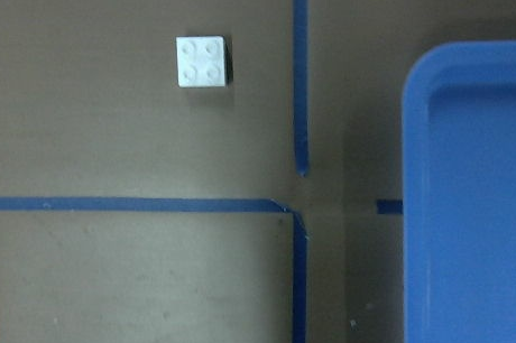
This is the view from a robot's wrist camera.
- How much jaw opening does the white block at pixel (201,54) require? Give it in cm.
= 3.2
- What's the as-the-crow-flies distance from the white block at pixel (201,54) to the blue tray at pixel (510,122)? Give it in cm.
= 22.4
